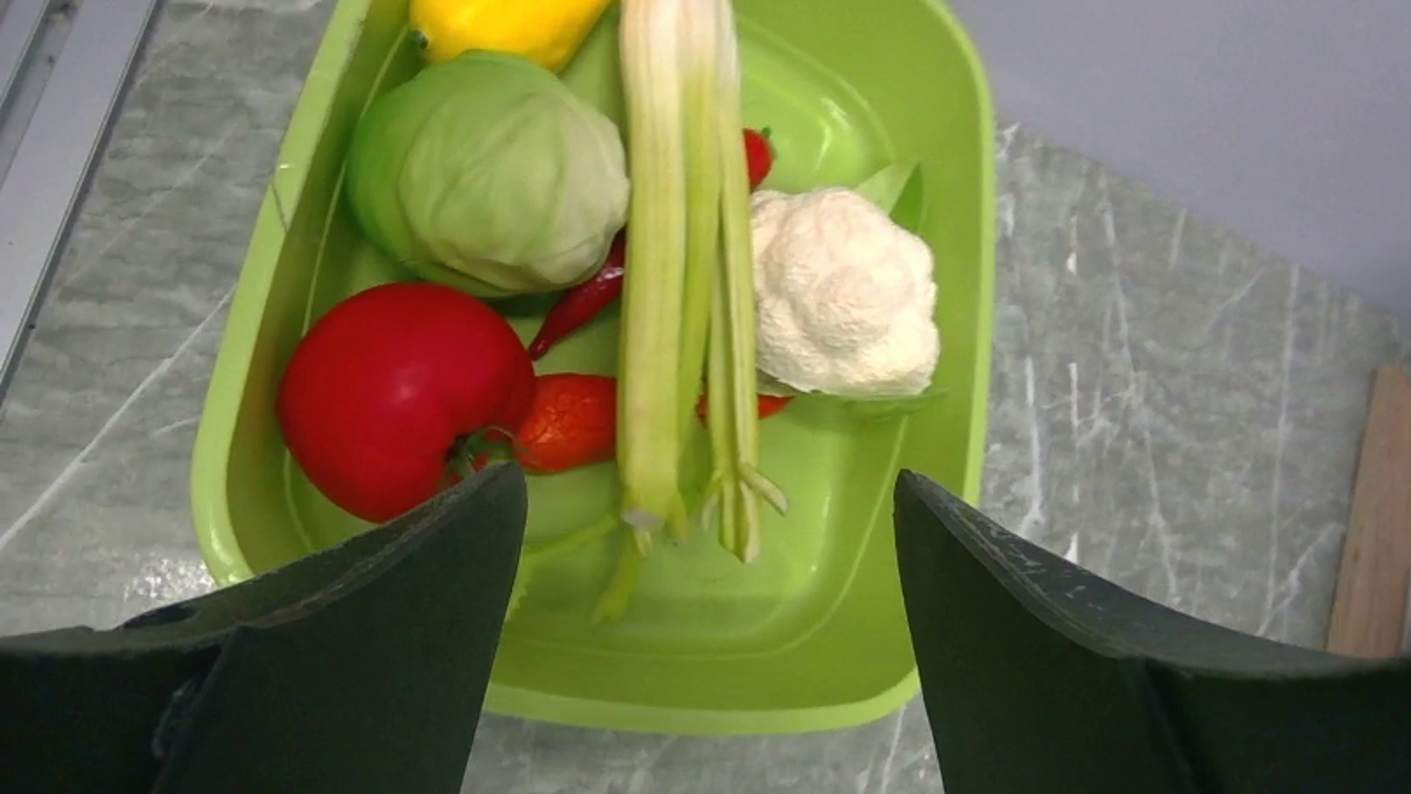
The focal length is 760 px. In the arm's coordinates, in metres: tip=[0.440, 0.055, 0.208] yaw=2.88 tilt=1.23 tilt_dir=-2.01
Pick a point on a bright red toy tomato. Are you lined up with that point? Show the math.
Bright red toy tomato: pixel (410, 375)
Going straight down, the gripper lands at: (519, 559)
Offset right in the picture ≈ -0.053 m
Offset up in the picture ≈ 0.047 m
Picture right, in the arm's axes = (cos(yaw), sin(yaw)) = (cos(2.88), sin(2.88)) = (-0.966, 0.259)
Picture up, in the arm's axes = (-sin(yaw), cos(yaw)) = (-0.259, -0.966)
Move = offset right × picture right + offset up × picture up = -0.053 × (-0.966, 0.259) + 0.047 × (-0.259, -0.966) = (0.039, -0.059) m
New position = tip + move = (0.440, 0.055) + (0.039, -0.059) = (0.479, -0.004) m
Distance to move = √(0.039² + (-0.059)²) = 0.071 m
Lined up (within 0.02 m)? 0.071 ≥ 0.02, so no
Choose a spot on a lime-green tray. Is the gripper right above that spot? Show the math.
Lime-green tray: pixel (759, 646)
Going straight down, the gripper lands at: (519, 559)
Offset right in the picture ≈ 0.108 m
Offset up in the picture ≈ -0.033 m
Picture right, in the arm's axes = (cos(yaw), sin(yaw)) = (cos(2.88), sin(2.88)) = (-0.966, 0.259)
Picture up, in the arm's axes = (-sin(yaw), cos(yaw)) = (-0.259, -0.966)
Move = offset right × picture right + offset up × picture up = 0.108 × (-0.966, 0.259) + (-0.033) × (-0.259, -0.966) = (-0.096, 0.060) m
New position = tip + move = (0.440, 0.055) + (-0.096, 0.060) = (0.344, 0.115) m
Distance to move = √((-0.096)² + 0.060²) = 0.113 m
Lined up (within 0.02 m)? 0.113 ≥ 0.02, so no
